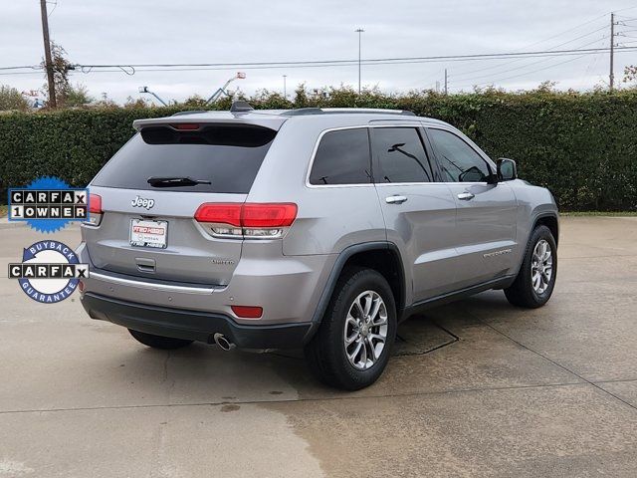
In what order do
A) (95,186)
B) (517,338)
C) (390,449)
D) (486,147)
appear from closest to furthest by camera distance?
(390,449) → (95,186) → (517,338) → (486,147)

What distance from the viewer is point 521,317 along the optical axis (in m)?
6.33

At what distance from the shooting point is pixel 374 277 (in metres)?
4.46

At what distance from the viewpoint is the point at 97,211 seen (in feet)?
14.4

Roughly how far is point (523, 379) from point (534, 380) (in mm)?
78

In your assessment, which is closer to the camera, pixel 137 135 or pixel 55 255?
pixel 137 135

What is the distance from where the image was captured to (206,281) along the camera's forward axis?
3.92m

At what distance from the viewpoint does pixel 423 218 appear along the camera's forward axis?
4.88 m

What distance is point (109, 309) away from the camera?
169 inches

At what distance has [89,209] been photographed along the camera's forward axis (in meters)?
4.46

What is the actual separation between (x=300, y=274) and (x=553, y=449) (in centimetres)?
167

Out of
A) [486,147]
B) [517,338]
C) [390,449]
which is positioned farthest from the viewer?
[486,147]

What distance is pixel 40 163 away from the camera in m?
15.6

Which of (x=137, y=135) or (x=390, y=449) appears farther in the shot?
(x=137, y=135)

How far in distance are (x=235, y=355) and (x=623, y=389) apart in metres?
2.78

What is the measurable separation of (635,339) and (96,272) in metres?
4.27

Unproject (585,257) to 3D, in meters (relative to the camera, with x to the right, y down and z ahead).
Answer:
(3.74, 0.26, 9.42)

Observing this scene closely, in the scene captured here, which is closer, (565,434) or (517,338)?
(565,434)

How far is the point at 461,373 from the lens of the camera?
4.78m

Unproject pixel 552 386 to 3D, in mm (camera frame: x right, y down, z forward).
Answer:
(1565, 987, 4496)

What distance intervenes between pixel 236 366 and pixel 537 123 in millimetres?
10997

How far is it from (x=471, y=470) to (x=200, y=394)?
1855mm

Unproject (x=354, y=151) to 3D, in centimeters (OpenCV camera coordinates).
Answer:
(25, -59, 457)
